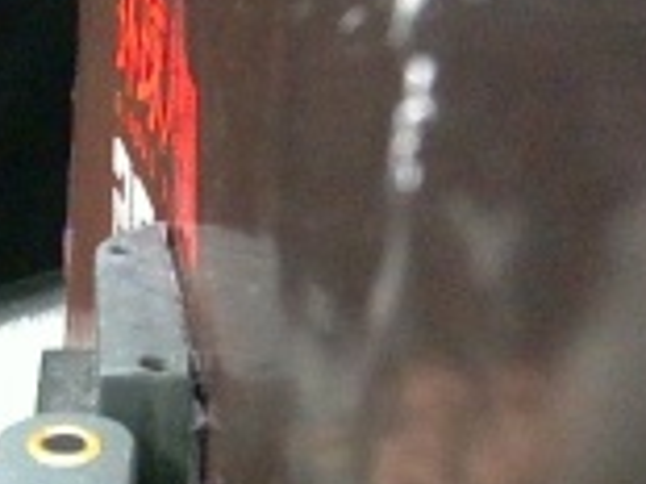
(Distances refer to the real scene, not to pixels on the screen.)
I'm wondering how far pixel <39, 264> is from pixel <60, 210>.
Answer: 11 cm
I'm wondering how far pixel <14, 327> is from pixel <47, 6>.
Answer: 62 cm
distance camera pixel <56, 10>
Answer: 131 cm
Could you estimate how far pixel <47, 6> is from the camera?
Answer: 130 cm
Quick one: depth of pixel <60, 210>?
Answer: 150 cm
